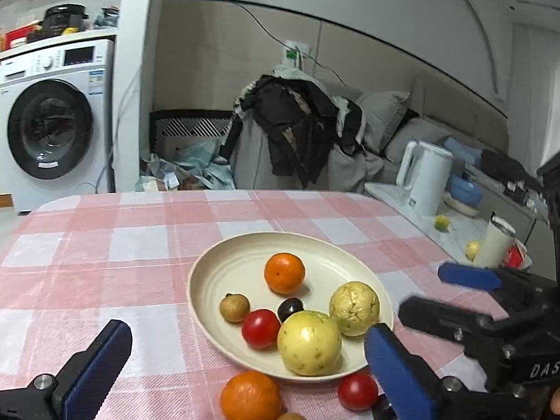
Panning a tight window horizontally from the tan plated longan toward the small dark fruit at (384, 414): is that a pan to the right or left? right
Measuring horizontal pixel position from the image's left edge, is the small dark fruit at (384, 414) nearer to that edge than the glossy red plated tomato at (260, 328)? no
To correct an aim that landed on the loose tomato at (358, 391) when the tan plated longan was the target, which way in the image should it move, right or left? left
